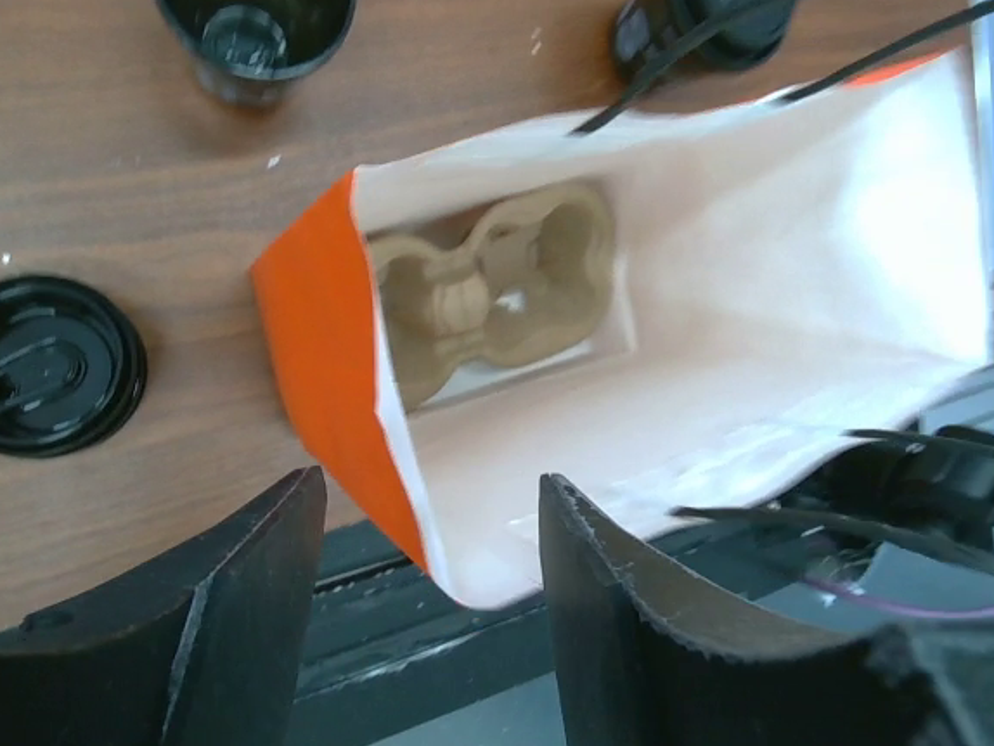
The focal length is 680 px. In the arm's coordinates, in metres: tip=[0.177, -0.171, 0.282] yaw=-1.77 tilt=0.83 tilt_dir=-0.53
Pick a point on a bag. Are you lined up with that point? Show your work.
Bag: at (780, 286)
Where the gripper would land, going straight down: (404, 467)
Offset right in the picture ≈ 0.196 m
Offset up in the picture ≈ 0.055 m
Picture right, in the arm's axes = (cos(yaw), sin(yaw)) = (cos(-1.77), sin(-1.77)) = (-0.198, -0.980)
Picture up, in the arm's axes = (-sin(yaw), cos(yaw)) = (0.980, -0.198)
Move = offset right · picture right + offset up · picture up = 0.196 · (-0.198, -0.980) + 0.055 · (0.980, -0.198) = (0.015, -0.203) m
Target = tip + move = (0.177, -0.171) + (0.015, -0.203) = (0.192, -0.374) m
Distance to move = √(0.015² + (-0.203)²) = 0.204 m
Lined up (within 0.02 m)? 0.204 ≥ 0.02, so no
